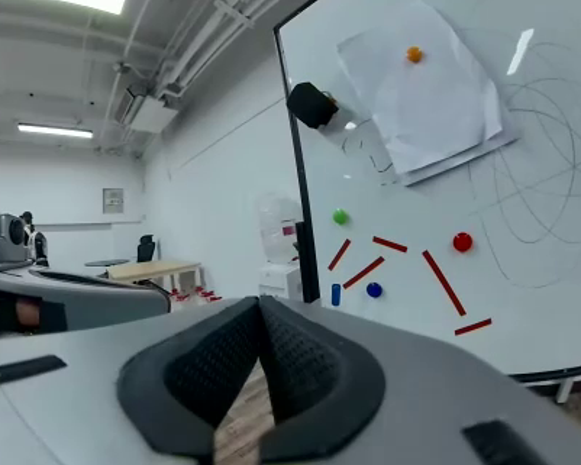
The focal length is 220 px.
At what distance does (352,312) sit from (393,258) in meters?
0.14

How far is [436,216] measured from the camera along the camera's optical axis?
0.34 m

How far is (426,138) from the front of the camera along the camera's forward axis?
1.040 ft

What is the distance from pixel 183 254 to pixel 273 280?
6.896 ft

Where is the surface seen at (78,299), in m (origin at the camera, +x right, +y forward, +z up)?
(-0.112, 0.088, -0.043)

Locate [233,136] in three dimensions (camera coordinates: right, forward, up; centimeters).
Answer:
(-55.6, 198.8, 94.9)

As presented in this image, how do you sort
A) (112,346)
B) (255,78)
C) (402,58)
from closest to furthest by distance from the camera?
1. (112,346)
2. (402,58)
3. (255,78)

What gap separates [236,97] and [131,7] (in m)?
1.59

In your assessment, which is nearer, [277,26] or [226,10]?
[277,26]

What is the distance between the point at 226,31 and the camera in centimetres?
128.1

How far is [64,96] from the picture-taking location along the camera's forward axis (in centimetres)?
189.8

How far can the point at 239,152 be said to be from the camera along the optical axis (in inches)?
77.15

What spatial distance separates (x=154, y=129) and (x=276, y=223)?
2.93 metres

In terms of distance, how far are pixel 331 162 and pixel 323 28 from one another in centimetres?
33.9

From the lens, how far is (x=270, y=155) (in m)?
1.72

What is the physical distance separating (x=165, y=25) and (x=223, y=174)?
1981mm

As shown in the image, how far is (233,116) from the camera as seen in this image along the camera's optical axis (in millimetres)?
1963

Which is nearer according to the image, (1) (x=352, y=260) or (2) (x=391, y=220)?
(2) (x=391, y=220)

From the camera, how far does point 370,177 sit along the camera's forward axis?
15.60 inches

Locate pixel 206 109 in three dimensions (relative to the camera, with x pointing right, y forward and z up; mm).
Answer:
(-1018, 2270, 1497)

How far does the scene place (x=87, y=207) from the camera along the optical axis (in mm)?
3292

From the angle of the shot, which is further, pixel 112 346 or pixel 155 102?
pixel 155 102

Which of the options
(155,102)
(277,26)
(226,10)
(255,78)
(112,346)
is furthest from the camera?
(155,102)
